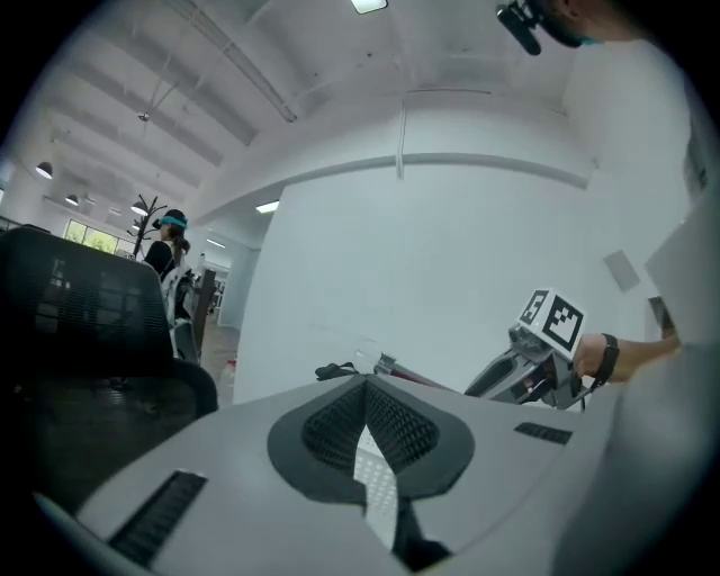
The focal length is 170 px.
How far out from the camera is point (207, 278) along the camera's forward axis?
1.663 metres

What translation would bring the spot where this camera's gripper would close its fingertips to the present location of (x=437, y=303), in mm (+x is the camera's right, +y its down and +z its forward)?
(309, 4, 598)

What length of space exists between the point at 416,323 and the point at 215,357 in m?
2.956

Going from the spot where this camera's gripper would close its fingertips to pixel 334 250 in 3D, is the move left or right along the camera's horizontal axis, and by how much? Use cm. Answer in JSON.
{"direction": "left", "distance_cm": 17.5}

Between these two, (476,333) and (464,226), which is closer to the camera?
(476,333)

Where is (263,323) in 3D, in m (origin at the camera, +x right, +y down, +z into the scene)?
(-0.668, 0.224, 1.033)

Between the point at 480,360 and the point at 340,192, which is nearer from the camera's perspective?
the point at 480,360

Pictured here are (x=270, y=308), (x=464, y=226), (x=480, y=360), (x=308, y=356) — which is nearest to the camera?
(x=480, y=360)

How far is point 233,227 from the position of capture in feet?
11.255

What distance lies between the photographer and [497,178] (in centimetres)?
71.3

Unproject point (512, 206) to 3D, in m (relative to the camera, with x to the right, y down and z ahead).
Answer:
(0.765, -0.432, 0.663)

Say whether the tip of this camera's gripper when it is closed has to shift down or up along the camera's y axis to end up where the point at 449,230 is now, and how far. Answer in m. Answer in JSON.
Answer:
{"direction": "up", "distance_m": 0.345}

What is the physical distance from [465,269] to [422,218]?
33.5 centimetres

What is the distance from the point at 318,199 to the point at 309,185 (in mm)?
232

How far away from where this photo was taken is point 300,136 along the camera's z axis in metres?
1.422

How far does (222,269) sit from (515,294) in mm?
5501

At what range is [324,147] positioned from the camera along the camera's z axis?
46.51 inches

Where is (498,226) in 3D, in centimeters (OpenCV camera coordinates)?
(65.4, -30.8, 67.4)

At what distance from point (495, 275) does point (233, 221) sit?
15.473 ft

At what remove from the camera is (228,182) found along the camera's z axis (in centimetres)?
189.7

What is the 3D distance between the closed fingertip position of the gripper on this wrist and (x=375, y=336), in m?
0.677

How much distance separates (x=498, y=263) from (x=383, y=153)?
95.9 cm

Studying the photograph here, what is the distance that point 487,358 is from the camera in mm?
586

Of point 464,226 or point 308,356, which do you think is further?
point 308,356

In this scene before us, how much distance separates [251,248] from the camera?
4130 millimetres

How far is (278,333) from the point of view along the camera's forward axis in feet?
3.177

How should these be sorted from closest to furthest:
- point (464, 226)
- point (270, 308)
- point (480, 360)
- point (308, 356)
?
point (480, 360), point (464, 226), point (308, 356), point (270, 308)
